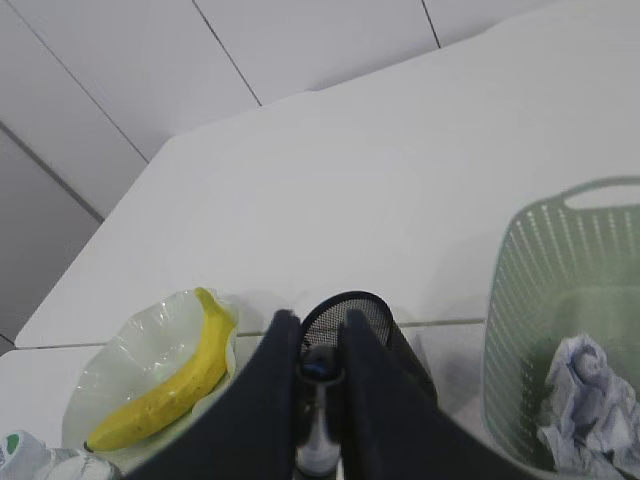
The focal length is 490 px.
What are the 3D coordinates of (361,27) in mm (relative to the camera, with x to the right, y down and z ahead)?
(72, -351, 894)

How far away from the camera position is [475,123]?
0.661m

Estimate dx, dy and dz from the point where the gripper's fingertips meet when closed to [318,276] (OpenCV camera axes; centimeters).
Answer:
(-0.3, 4.2, 46.9)

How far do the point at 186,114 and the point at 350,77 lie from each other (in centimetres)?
41.4

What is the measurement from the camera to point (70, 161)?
1362mm

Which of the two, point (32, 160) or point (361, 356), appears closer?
point (361, 356)

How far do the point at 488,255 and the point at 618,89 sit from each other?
270mm

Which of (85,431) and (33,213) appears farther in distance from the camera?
(33,213)

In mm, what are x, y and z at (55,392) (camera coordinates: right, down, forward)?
(-363, 234, 674)

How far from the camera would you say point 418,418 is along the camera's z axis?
0.073 metres

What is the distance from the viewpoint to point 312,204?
0.710 metres

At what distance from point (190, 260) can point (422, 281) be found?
399 millimetres

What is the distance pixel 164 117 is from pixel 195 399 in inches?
32.60

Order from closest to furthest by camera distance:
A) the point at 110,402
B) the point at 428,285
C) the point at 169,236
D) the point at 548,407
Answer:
the point at 548,407 < the point at 428,285 < the point at 110,402 < the point at 169,236

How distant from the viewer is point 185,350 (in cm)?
59.1

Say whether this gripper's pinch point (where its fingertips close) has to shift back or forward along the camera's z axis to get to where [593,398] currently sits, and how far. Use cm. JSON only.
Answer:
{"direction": "forward", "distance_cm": 19.1}

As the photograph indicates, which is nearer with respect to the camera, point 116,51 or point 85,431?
point 85,431

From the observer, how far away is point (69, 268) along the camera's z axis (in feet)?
3.133

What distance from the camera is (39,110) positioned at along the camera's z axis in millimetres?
1237

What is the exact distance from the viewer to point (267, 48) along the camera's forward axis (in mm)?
974

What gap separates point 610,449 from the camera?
0.277 metres

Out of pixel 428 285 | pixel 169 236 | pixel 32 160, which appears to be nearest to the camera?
pixel 428 285

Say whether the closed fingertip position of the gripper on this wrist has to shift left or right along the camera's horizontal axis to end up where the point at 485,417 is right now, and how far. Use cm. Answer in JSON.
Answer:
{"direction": "right", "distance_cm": 9.5}

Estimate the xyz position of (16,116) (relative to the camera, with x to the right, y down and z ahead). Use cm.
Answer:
(-78.5, -26.8, 127.2)

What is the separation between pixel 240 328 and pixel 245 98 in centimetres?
63.6

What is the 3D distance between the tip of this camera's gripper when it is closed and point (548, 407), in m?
0.280

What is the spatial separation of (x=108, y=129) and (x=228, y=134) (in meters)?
0.378
